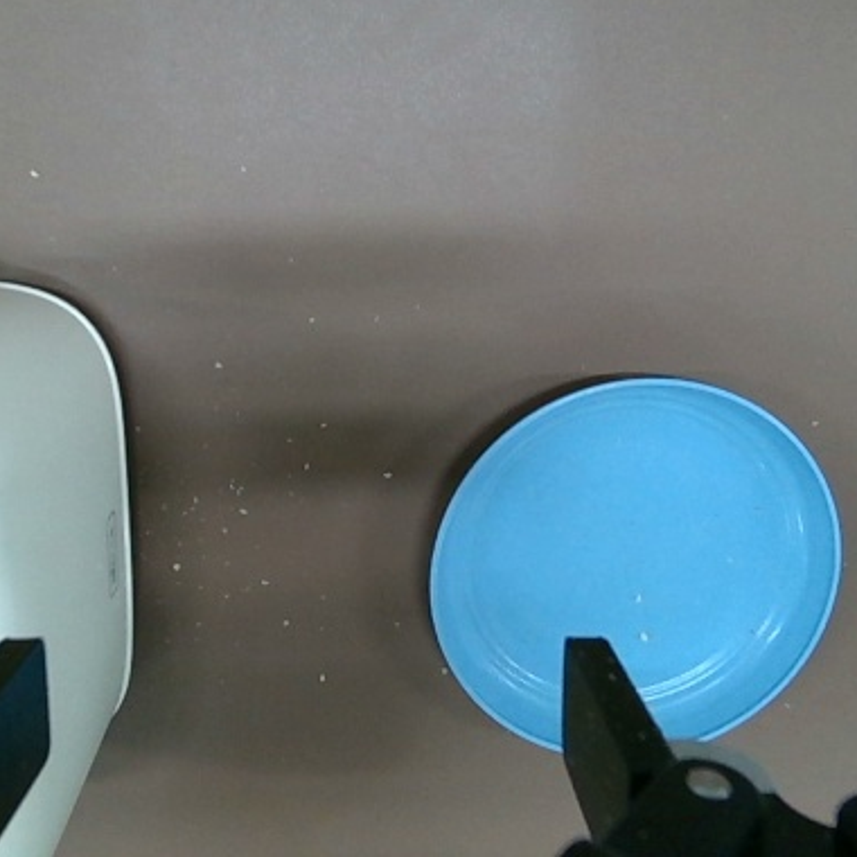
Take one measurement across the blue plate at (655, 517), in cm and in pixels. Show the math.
Real size ≈ 19.8 cm
Edges: (432, 573), (839, 548)
Size in the image = √((839 - 432)² + (573 - 548)²) = 408 px
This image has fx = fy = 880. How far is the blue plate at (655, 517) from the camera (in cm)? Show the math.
Distance from the camera = focal length × real size / size in the image = 880 × 19.8 / 408 = 42.7 cm
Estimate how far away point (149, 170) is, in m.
0.393
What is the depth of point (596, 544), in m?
0.432
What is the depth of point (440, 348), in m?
0.415
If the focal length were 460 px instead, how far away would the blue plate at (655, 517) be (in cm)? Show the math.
Distance from the camera = focal length × real size / size in the image = 460 × 19.8 / 408 = 22.3 cm
